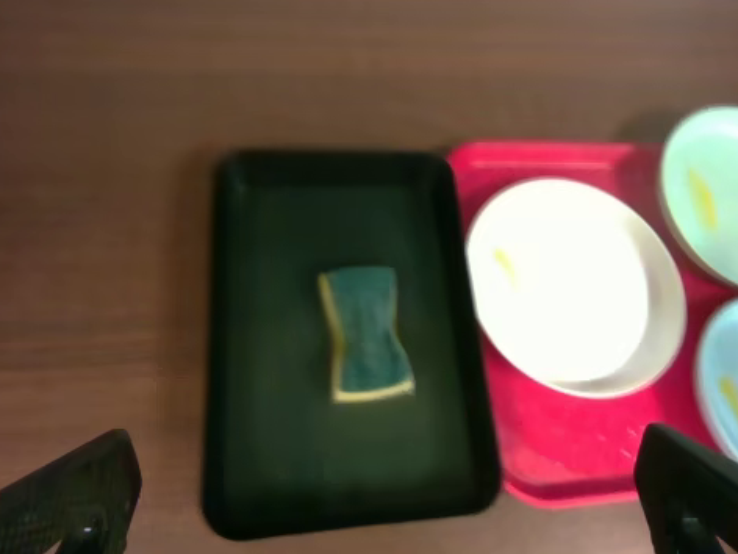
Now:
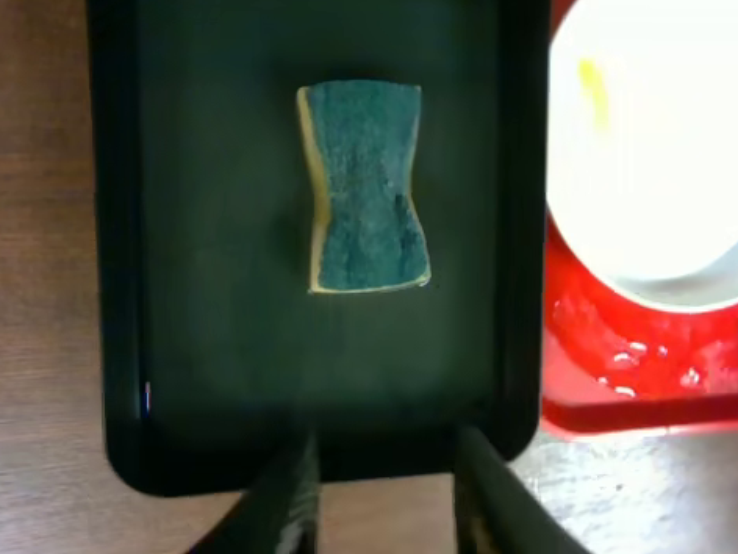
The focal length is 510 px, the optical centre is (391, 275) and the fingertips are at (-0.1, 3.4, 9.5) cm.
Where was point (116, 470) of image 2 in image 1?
[209, 523]
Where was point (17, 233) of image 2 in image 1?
[149, 378]
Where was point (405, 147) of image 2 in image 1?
[387, 302]
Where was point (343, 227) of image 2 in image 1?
[352, 352]
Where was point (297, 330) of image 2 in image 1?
[326, 428]
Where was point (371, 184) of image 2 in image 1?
[368, 325]
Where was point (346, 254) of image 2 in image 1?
[356, 369]
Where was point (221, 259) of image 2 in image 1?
[274, 384]
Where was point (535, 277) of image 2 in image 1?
[477, 367]
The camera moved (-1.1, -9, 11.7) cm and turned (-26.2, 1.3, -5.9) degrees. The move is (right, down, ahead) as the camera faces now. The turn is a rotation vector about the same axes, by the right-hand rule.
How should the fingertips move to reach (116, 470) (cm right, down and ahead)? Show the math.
Same point in image 1: (209, 523)
Lens distortion: small
Corrected for the turn = (209, 523) rotated by (26.2, -1.3, 5.9) degrees = (203, 256)
Disparity in y = 256 - 470 = -214 px
Pixels from centre = 256 - 275 = -19 px
Depth = (focal length * move down - pixels from centre * move ahead) / disparity = (510 * (-9) - (-19) * 11.7) / (-214) = (-4590 - (-222.3)) / (-214) = -4367.7 / (-214) = 20.4 cm
Right of the camera = (x - centre x) * depth / focal length = (116 - 391) * 20.4 / 510 = -11.0 cm
Down from the camera = (y - centre y) * depth / focal length = (470 - 275) * 20.4 / 510 = 7.8 cm
From the fingertips = (right, down, depth) - fingertips = (-11.0, 7.8, 20.4) - (-0.1, 3.4, 9.5) = (-10.9, 4.4, 10.9) cm
Is that point where the fingertips would close? no
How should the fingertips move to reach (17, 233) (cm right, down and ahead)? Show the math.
Same point in image 1: (149, 378)
Lens distortion: small
Corrected for the turn = (149, 378) rotated by (26.2, -1.3, 5.9) degrees = (131, 113)
Disparity in y = 113 - 233 = -120 px
Pixels from centre = 113 - 275 = -162 px
Depth = (focal length * move down - pixels from centre * move ahead) / disparity = (510 * (-9) - (-162) * 11.7) / (-120) = (-4590 - (-1895.4)) / (-120) = -2694.6 / (-120) = 22.5 cm
Right of the camera: about -16.7 cm
Down from the camera: about -1.8 cm
From the fingertips = (right, down, depth) - fingertips = (-16.7, -1.8, 22.5) - (-0.1, 3.4, 9.5) = (-16.6, -5.2, 13.0) cm
Is that point where the fingertips would close? no
